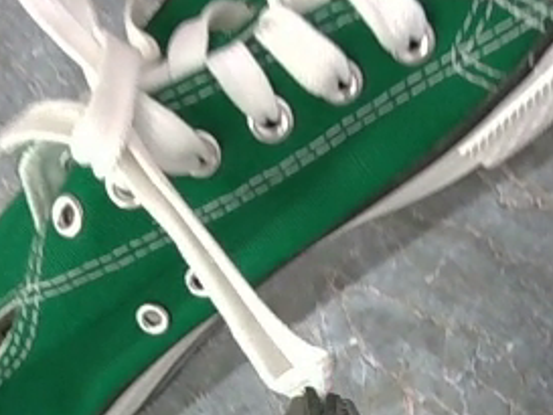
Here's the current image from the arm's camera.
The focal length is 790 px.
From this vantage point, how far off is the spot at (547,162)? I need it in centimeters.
19.7 centimeters

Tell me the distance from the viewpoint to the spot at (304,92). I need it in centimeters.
17.3 centimeters

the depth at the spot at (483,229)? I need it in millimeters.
203 millimeters

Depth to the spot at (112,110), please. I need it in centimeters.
16.5 centimeters

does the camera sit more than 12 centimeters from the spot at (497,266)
yes

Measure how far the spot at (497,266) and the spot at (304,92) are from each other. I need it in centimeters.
7.0 centimeters

